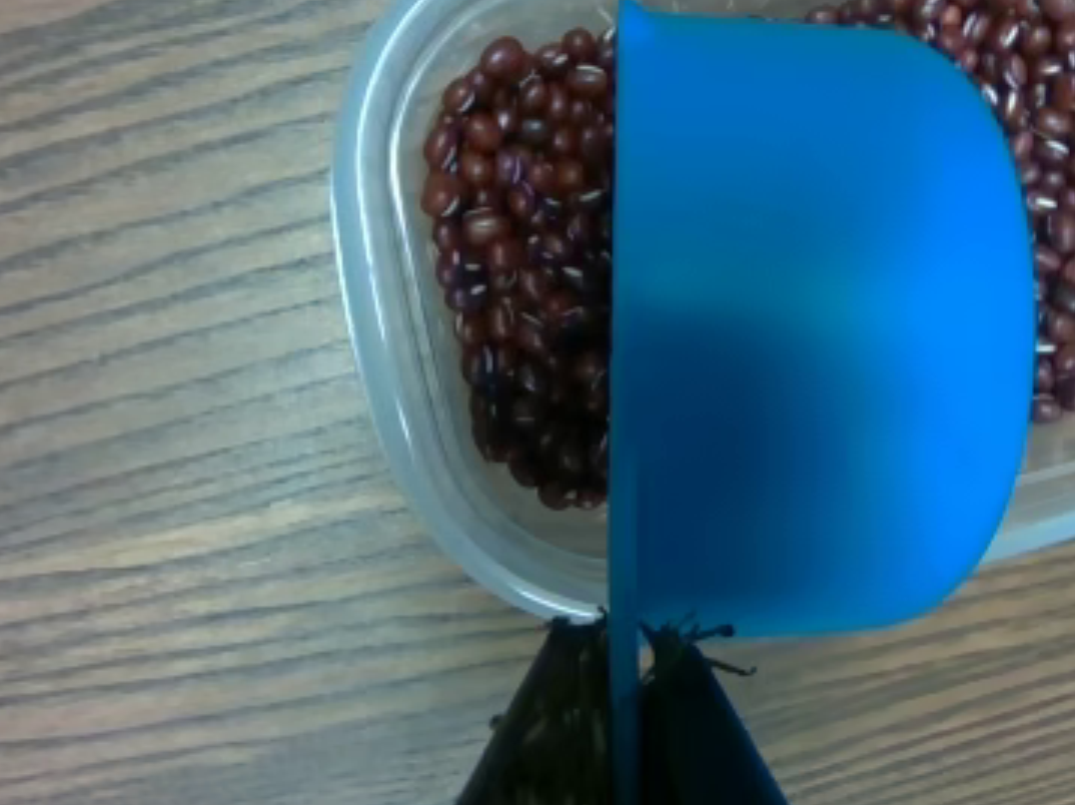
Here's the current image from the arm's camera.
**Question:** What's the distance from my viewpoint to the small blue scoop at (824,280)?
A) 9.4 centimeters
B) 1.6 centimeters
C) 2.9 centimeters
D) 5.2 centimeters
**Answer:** A)

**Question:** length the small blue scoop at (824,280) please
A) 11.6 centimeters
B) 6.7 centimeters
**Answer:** B)

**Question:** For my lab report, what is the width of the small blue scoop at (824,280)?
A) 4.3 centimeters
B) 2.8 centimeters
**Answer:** A)

